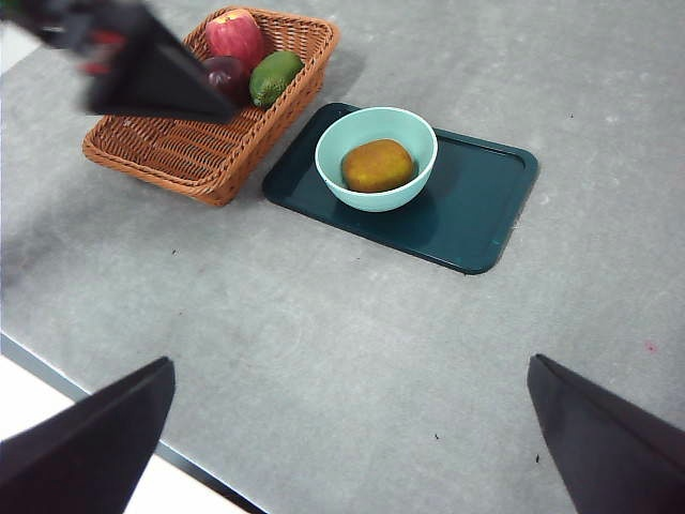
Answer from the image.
(1) After rotating the image a quarter turn to the right, would the red apple sit below or above the dull-orange fruit?
Solution: Above.
(2) Which way do you tap the dull-orange fruit, right or left in this view, to open the gap between it and the dark purple fruit @ <227, 73>?
Solution: Right.
(3) To centre the red apple, which direction would be counterproductive to pan, left or right?
Solution: Right.
